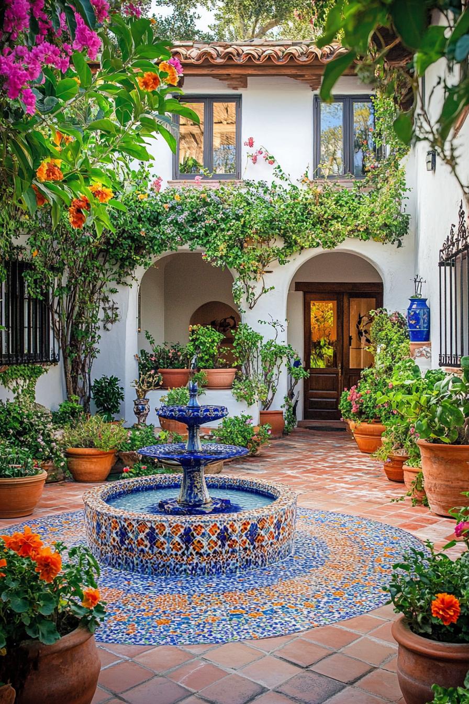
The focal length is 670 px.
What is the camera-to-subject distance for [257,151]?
11.4 metres

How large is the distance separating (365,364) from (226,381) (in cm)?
427

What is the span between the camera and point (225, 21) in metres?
19.3

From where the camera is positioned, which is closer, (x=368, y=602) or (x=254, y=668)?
(x=254, y=668)

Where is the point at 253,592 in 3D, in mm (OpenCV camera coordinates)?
(121, 1571, 4391)

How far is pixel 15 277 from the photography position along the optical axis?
29.2 feet

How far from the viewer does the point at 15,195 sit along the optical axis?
2896mm

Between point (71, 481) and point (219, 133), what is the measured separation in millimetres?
6641

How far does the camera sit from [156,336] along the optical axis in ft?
46.6

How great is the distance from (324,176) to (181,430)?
492 centimetres

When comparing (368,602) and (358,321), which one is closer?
(368,602)

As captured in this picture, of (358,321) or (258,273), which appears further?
(358,321)

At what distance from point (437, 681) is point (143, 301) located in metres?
11.8

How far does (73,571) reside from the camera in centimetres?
275

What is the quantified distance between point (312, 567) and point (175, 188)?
775cm

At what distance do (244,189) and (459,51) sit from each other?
35.3 feet

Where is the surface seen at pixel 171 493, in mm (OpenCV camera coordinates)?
(-614, 1385, 6598)

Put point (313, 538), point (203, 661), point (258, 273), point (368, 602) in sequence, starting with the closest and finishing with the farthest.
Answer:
point (203, 661), point (368, 602), point (313, 538), point (258, 273)

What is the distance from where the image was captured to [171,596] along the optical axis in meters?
4.34

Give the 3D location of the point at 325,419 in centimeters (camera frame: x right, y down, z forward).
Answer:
(191, 142, 1412)

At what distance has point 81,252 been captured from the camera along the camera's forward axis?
401 inches

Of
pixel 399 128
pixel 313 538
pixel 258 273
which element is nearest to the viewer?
pixel 399 128

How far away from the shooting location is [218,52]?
11.0m
